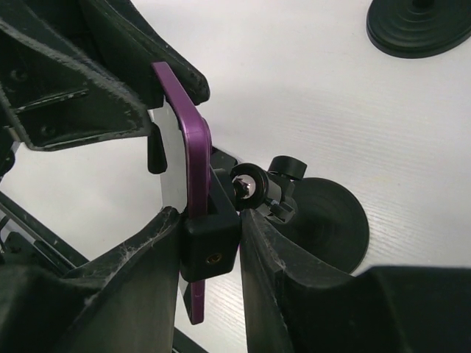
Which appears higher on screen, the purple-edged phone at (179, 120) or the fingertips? the purple-edged phone at (179, 120)
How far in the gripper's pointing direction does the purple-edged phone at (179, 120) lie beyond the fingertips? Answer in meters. 0.007
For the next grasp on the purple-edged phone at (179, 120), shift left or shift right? left
